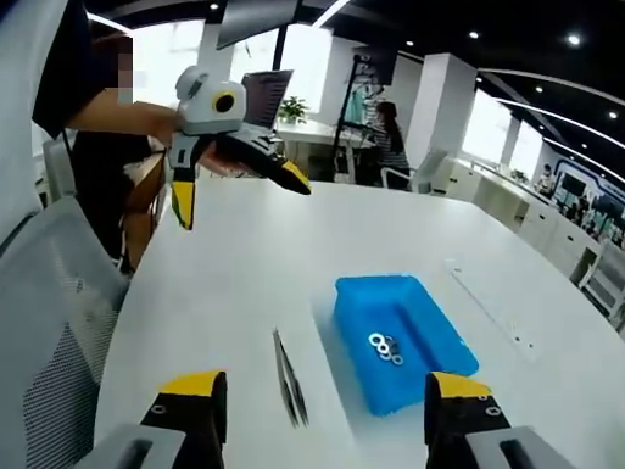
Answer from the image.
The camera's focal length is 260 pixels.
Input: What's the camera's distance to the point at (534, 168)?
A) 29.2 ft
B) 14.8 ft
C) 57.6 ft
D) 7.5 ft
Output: B) 14.8 ft
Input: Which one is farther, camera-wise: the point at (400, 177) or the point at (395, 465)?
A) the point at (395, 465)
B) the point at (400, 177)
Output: B) the point at (400, 177)
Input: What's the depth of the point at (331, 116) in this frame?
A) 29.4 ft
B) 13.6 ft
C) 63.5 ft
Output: B) 13.6 ft
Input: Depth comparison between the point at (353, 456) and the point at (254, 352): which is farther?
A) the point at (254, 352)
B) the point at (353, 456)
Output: A) the point at (254, 352)
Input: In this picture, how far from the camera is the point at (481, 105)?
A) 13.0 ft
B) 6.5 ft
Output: A) 13.0 ft
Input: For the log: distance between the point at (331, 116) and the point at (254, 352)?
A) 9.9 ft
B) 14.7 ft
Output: B) 14.7 ft
